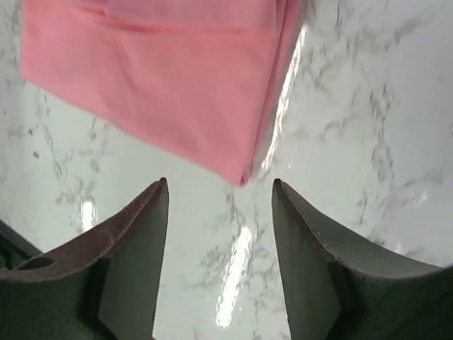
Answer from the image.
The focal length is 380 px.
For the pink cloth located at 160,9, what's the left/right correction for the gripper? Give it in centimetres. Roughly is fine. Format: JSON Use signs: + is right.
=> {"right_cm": -3}
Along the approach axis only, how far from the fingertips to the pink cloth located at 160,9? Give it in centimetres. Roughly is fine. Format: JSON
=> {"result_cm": 11}
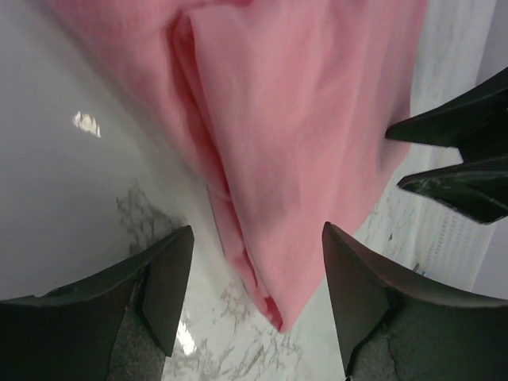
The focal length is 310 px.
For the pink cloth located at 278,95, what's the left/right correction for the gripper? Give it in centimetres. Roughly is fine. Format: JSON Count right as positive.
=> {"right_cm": 1}
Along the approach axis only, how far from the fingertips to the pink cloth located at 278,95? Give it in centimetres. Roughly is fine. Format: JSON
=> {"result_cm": 4}
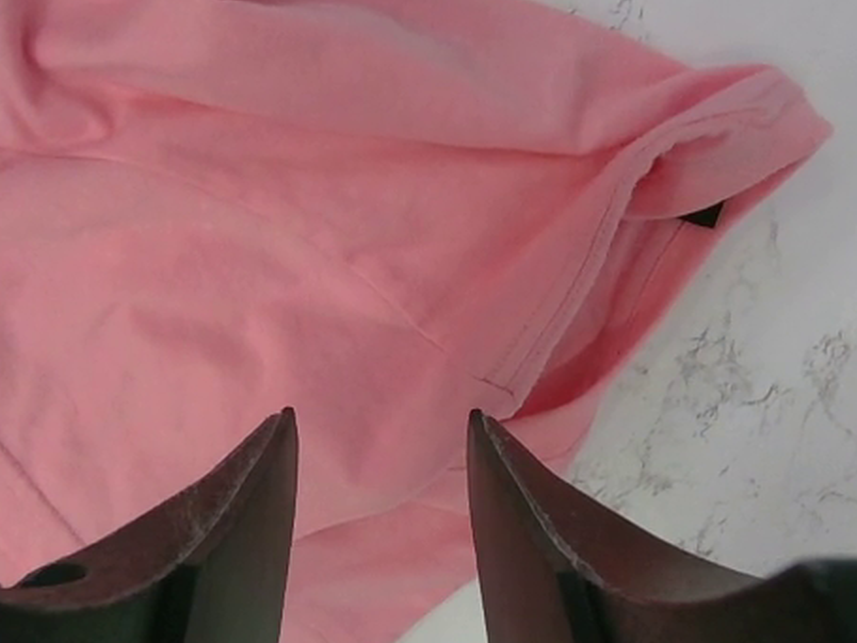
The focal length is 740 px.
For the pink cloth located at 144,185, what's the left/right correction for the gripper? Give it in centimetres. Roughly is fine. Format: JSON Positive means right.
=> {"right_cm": -7}
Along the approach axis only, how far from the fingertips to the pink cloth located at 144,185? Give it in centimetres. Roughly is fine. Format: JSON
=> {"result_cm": 10}
